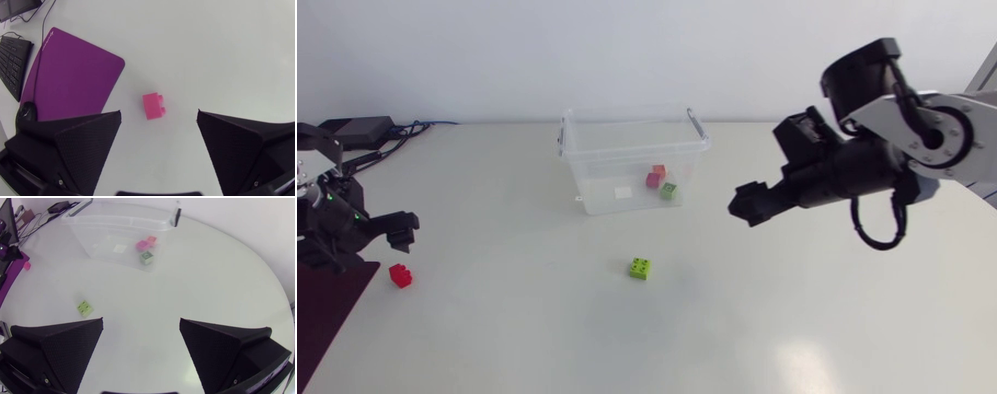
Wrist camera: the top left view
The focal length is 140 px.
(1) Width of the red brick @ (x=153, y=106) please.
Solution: approximately 2.3 centimetres
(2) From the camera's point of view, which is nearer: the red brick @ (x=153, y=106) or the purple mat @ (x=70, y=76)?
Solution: the red brick
